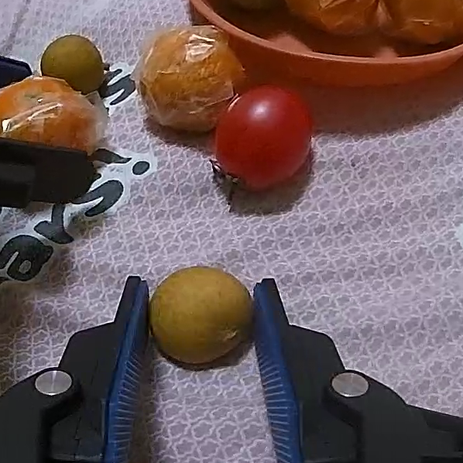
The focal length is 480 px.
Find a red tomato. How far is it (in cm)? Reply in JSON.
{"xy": [263, 136], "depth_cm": 13.7}
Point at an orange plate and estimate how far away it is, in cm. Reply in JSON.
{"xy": [289, 52], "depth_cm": 14.3}
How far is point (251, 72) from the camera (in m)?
0.167
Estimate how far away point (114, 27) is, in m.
0.198
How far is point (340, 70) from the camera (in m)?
0.144
